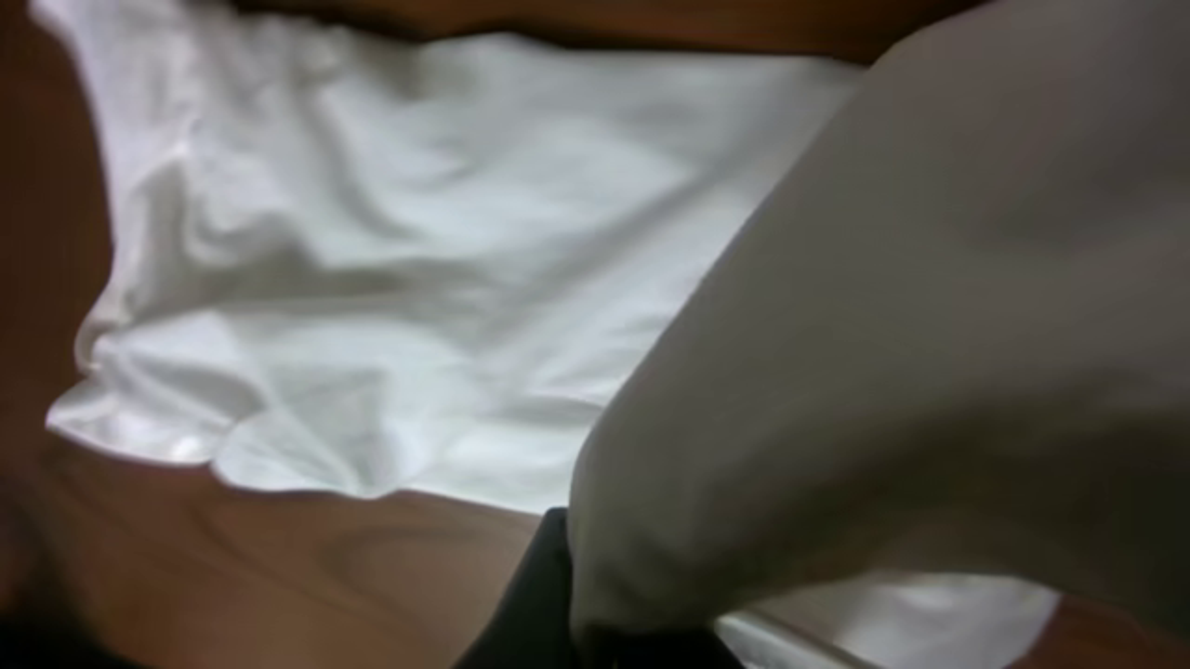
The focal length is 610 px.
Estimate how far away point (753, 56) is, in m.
0.196
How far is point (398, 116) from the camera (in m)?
0.237
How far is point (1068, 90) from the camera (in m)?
0.176
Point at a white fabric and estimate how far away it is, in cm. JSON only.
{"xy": [428, 222], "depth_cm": 24.7}
